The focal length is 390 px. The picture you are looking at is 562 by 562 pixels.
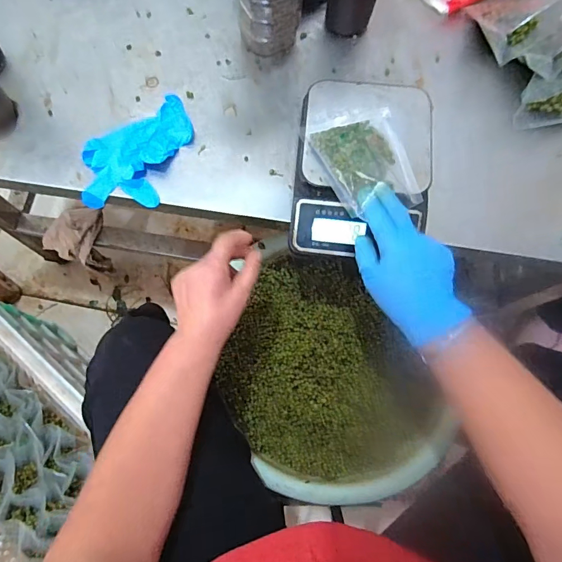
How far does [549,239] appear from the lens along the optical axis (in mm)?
509

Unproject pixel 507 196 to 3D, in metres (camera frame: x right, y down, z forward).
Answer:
(0.278, -0.102, 0.531)

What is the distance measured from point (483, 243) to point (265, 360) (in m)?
0.32

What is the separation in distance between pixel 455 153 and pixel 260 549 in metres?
0.52

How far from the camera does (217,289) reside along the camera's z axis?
0.38 metres

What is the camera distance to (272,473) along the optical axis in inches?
20.14

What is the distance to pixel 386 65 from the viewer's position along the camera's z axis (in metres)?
0.58

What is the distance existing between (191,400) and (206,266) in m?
0.13

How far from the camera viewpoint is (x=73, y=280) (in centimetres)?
90.1

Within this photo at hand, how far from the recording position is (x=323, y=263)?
627mm

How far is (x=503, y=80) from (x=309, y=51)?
0.861 ft

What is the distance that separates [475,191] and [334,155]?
21.3cm

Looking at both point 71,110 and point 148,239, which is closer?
point 71,110

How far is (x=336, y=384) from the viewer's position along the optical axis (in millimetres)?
557

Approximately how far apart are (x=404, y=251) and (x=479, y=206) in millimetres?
195

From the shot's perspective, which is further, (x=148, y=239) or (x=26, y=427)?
(x=148, y=239)

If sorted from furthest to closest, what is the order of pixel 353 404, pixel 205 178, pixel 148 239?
pixel 148 239 > pixel 353 404 > pixel 205 178

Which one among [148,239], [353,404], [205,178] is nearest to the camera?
[205,178]

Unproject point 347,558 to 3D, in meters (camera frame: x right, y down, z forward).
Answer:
(0.060, 0.261, 0.362)

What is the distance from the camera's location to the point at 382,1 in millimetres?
613

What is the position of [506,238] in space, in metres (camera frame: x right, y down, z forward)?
(0.271, -0.049, 0.515)

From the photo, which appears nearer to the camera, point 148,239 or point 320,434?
point 320,434

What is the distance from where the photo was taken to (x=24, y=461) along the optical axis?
53.5cm
